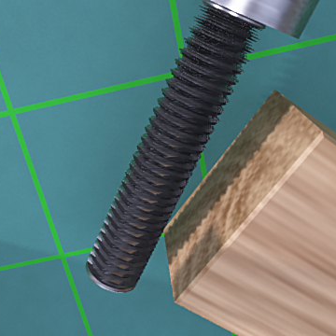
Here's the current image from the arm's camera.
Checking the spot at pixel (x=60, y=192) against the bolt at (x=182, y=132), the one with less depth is the bolt at (x=182, y=132).
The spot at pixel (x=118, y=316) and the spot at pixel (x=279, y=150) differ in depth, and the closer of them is the spot at pixel (x=279, y=150).
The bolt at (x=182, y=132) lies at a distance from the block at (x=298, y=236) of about 3.5 centimeters.
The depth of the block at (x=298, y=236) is 10.8 centimeters.
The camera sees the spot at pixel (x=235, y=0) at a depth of 9.0 centimeters.
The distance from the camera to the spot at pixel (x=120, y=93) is 12.6 centimeters.
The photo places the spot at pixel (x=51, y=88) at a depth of 12.4 centimeters.
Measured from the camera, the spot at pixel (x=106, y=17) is 11.8 centimeters away.
